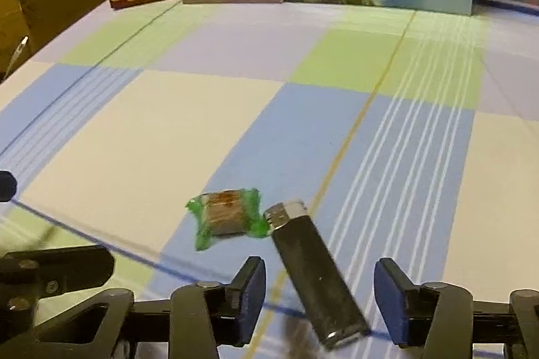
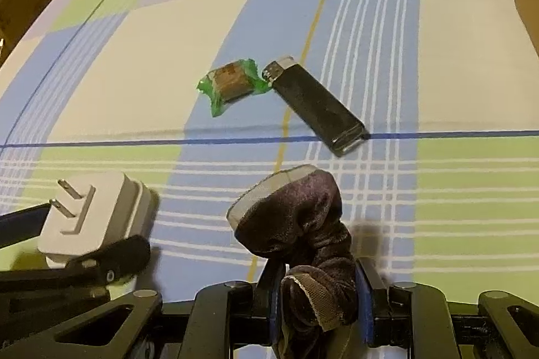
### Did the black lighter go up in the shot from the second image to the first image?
no

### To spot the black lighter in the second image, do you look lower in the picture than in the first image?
no

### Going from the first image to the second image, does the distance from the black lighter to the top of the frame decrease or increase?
decrease

